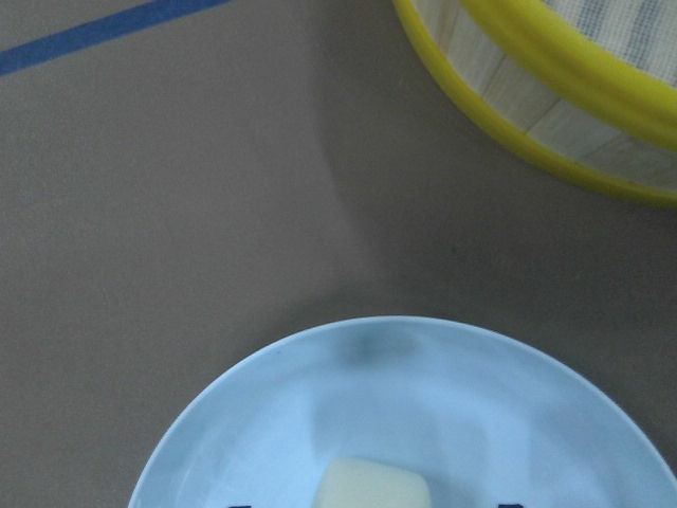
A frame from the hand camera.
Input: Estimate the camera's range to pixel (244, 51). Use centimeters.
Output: 19.8
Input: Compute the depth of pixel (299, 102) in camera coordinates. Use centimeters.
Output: 19.5
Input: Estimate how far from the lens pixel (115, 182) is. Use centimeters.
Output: 20.3
